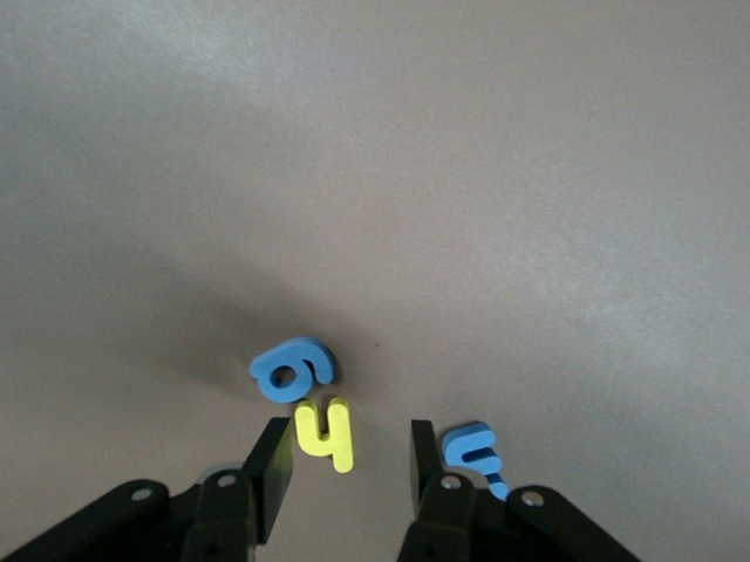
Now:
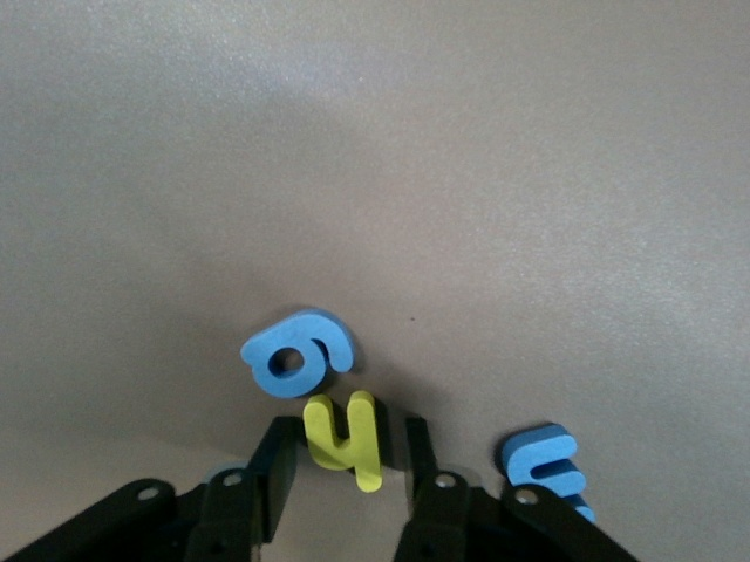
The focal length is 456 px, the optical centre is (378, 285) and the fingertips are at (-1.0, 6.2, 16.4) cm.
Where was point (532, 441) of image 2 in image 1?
[463, 435]
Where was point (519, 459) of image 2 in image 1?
[453, 448]
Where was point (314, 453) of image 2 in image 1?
[302, 444]
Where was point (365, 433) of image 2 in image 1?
[341, 429]
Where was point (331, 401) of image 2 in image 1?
[315, 404]
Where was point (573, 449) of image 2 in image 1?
[493, 440]
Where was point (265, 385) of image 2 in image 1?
[267, 394]
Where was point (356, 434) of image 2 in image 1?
[334, 430]
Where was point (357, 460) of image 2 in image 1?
[334, 449]
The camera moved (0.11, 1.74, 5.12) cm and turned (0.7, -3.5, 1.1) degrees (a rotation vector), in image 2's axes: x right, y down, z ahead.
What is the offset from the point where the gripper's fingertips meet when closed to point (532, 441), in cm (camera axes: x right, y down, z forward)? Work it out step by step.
In image 1: (463, 435)
Lens distortion: small
Corrected for the turn = (463, 435) rotated by (-0.7, 3.5, -1.1) degrees = (496, 441)
Shift in x = 496 − 532 = -36 px
Pixels from centre = 496 − 378 = 118 px
Depth = (focal length × move right − pixels from centre × move ahead) ÷ shift = (456 × 0.11 − 118 × 5.12) ÷ (-36) = (50.16 − 604.16) ÷ (-36) = -554 ÷ (-36) = 15.4 cm
Right of the camera = (x − centre x) × depth ÷ focal length = (532 − 378) × 15.4 ÷ 456 = 5.2 cm
Down from the camera = (y − centre y) × depth ÷ focal length = (441 − 285) × 15.4 ÷ 456 = 5.3 cm
Offset = (right, down, depth) − fingertips = (5.2, 5.3, 15.4) − (-1.0, 6.2, 16.4) = (6.2, -0.9, -1.0) cm
Between the fingers? no
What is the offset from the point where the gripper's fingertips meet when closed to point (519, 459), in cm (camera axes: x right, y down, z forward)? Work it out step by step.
In image 1: (453, 448)
Lens distortion: small
Corrected for the turn = (453, 448) rotated by (-0.7, 3.5, -1.1) degrees = (486, 455)
Shift in x = 486 − 519 = -33 px
Pixels from centre = 486 − 378 = 108 px
Depth = (focal length × move right − pixels from centre × move ahead) ÷ shift = (456 × 0.11 − 108 × 5.12) ÷ (-33) = (50.16 − 552.96) ÷ (-33) = -502.8 ÷ (-33) = 15.2 cm
Right of the camera = (x − centre x) × depth ÷ focal length = (519 − 378) × 15.2 ÷ 456 = 4.7 cm
Down from the camera = (y − centre y) × depth ÷ focal length = (459 − 285) × 15.2 ÷ 456 = 5.8 cm
Offset = (right, down, depth) − fingertips = (4.7, 5.8, 15.2) − (-1.0, 6.2, 16.4) = (5.7, -0.4, -1.2) cm
Between the fingers? no
